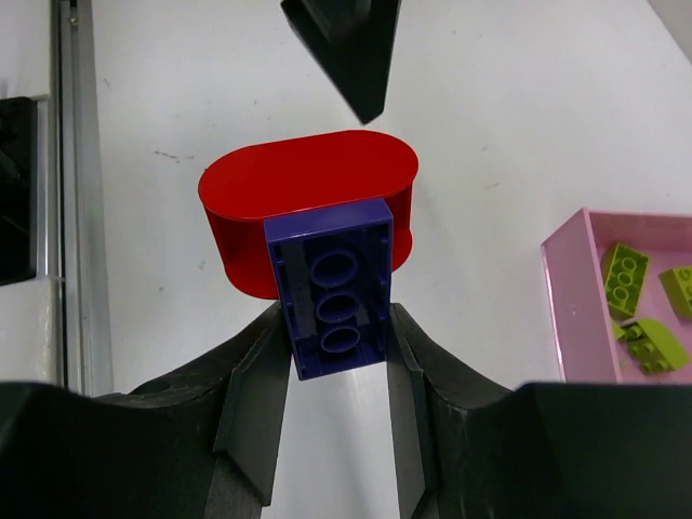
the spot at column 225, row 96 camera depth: 45.6 cm
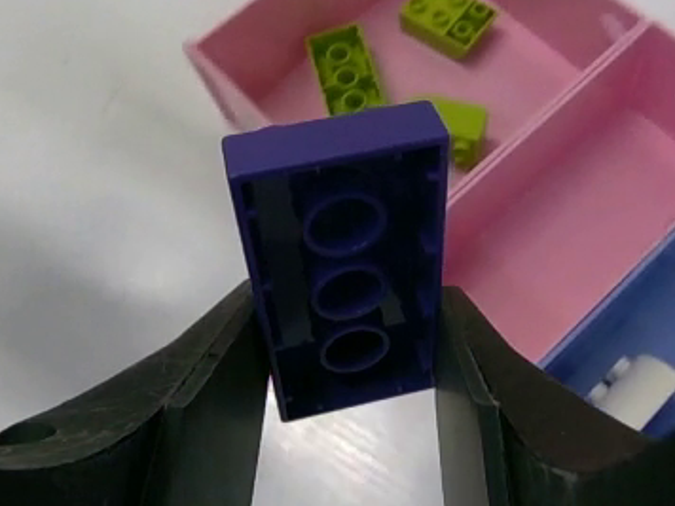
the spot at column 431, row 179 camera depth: 11.2 cm
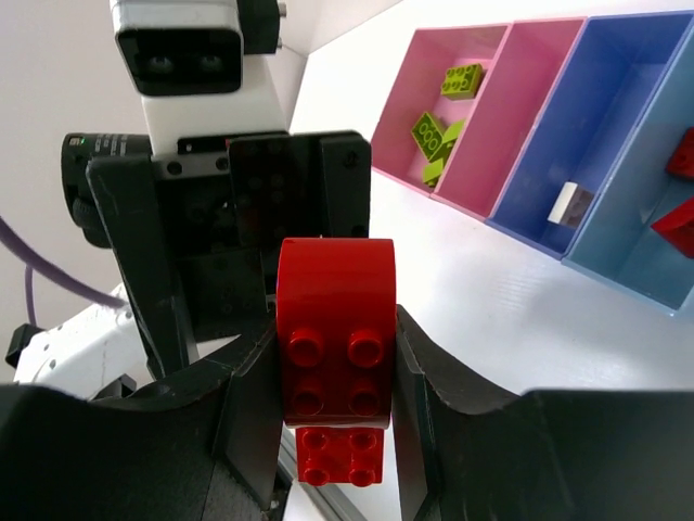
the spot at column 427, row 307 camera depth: 47.7 cm
